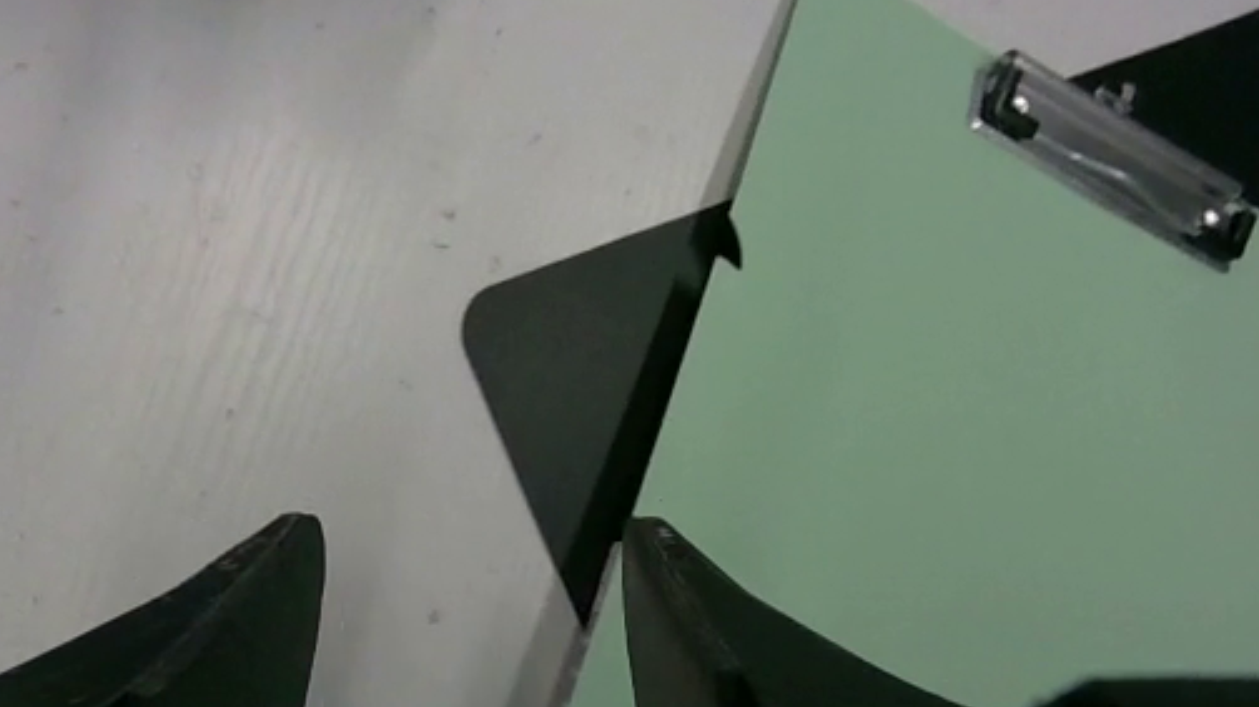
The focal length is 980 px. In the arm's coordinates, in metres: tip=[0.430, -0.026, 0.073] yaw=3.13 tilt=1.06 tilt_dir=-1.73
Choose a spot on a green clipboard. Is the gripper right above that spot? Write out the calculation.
Green clipboard: pixel (984, 432)
Spot straight below the gripper: (400, 558)
Gap right in the image: about 0.157 m
Gap up in the image: about 0.034 m
Image right, in the arm's axes = (cos(yaw), sin(yaw)) = (cos(3.13), sin(3.13)) = (-1.000, 0.012)
Image up, in the arm's axes = (-sin(yaw), cos(yaw)) = (-0.012, -1.000)
Move = gap right * image right + gap up * image up = 0.157 * (-1.000, 0.012) + 0.034 * (-0.012, -1.000) = (-0.157, -0.032) m
Target = tip + move = (0.430, -0.026) + (-0.157, -0.032) = (0.273, -0.058) m
Distance to move = sqrt((-0.157)^2 + (-0.032)^2) = 0.160 m
Lined up (within 0.02 m)? 0.160 >= 0.02, so no
